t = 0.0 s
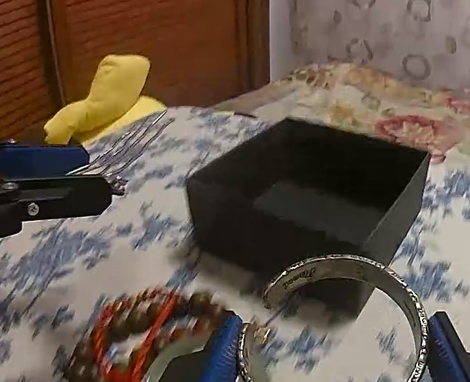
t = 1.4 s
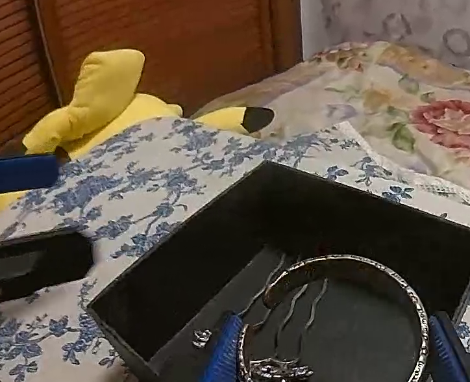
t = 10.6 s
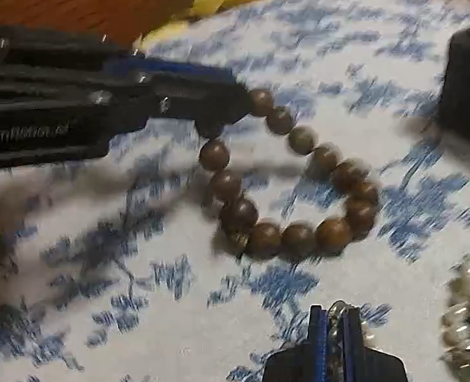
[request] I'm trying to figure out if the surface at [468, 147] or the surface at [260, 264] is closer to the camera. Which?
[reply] the surface at [260, 264]
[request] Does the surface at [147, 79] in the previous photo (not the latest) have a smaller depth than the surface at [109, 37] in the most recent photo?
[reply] no
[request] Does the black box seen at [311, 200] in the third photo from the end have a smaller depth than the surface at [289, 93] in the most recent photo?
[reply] no
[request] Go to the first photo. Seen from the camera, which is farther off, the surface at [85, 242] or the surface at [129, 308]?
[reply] the surface at [85, 242]
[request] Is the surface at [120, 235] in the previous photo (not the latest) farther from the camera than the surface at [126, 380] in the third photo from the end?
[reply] yes
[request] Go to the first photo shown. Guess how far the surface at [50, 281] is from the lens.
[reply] 28.0 cm
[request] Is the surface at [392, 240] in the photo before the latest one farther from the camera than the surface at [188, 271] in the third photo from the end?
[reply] no
